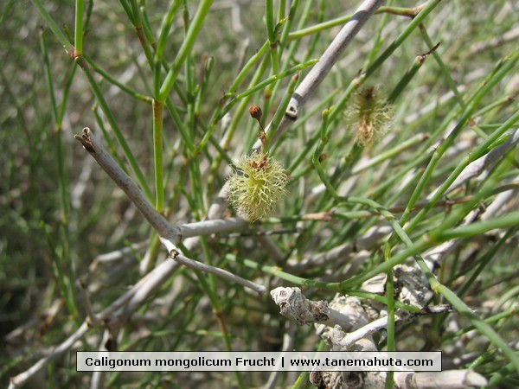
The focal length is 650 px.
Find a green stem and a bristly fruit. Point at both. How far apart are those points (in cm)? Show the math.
Green stem: pixel (158, 155), depth ~ 12.0 cm
Bristly fruit: pixel (256, 186), depth ~ 12.7 cm
Gap across the image ~ 1.9 cm
Depth gap = 12.7 - 12.0 = 0.7 cm
Distance = sqrt(gap across the image**2 + depth gap**2) = sqrt(1.9**2 + 0.7**2) = 2.0 cm
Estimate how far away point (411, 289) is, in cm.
12.8
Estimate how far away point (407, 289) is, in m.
0.128
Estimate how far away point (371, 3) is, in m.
0.125
